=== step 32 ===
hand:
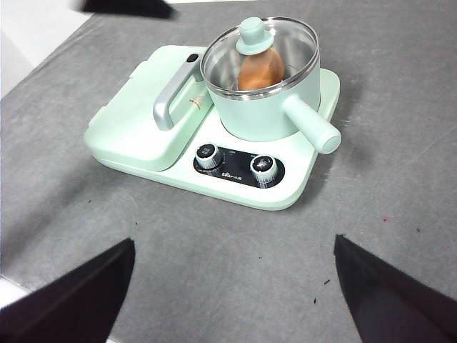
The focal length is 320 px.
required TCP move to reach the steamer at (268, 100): Right 2 inches, up 0 inches and forward 11 inches.
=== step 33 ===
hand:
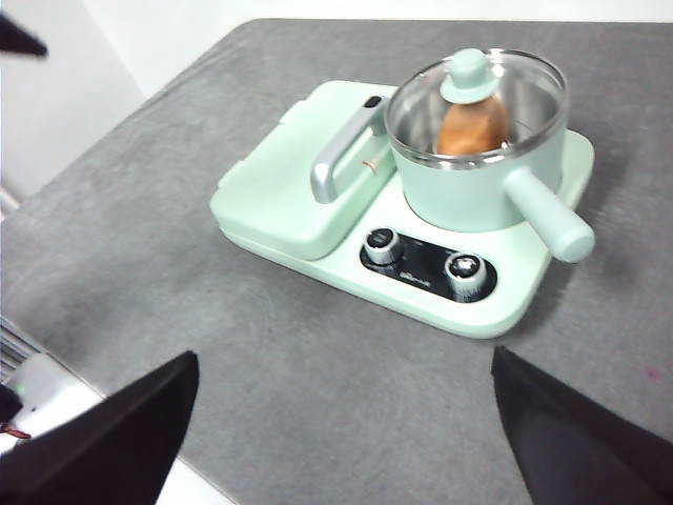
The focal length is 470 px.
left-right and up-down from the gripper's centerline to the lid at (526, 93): Right 7 inches and up 2 inches.
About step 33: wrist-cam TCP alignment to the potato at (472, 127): Right 4 inches and up 1 inch.
